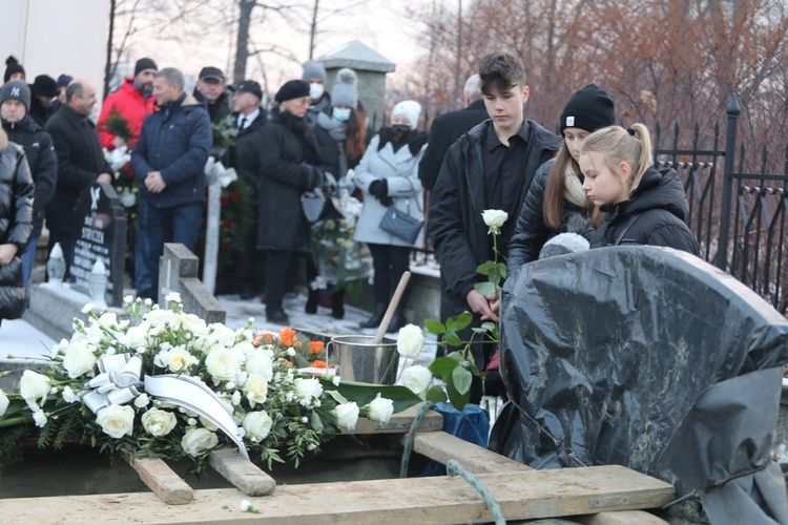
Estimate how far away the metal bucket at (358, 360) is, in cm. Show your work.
Edge pixels: (326, 356), (399, 362)
True size: about 23.0 cm
Apparent size = sqrt((399 - 326)^2 + (362 - 356)^2) = 73 px
Focal length: about 1080 px
Distance = focal length * true size / apparent size = 1080 * 23.0 / 73 = 340.3 cm
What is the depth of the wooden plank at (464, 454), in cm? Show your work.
Edge pixels: (417, 432), (520, 470)
True size: about 31.1 cm
Apparent size = sqrt((520 - 417)^2 + (470 - 432)^2) = 110 px
Distance = focal length * true size / apparent size = 1080 * 31.1 / 110 = 305.3 cm
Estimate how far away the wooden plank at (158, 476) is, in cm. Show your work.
Edge pixels: (124, 454), (179, 505)
True size: about 16.8 cm
Apparent size = sqrt((179 - 124)^2 + (505 - 454)^2) = 75 px
Distance = focal length * true size / apparent size = 1080 * 16.8 / 75 = 241.9 cm
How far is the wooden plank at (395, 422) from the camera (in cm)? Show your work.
Edge pixels: (340, 431), (442, 425)
True size: about 31.1 cm
Apparent size = sqrt((442 - 340)^2 + (431 - 425)^2) = 102 px
Distance = focal length * true size / apparent size = 1080 * 31.1 / 102 = 329.3 cm
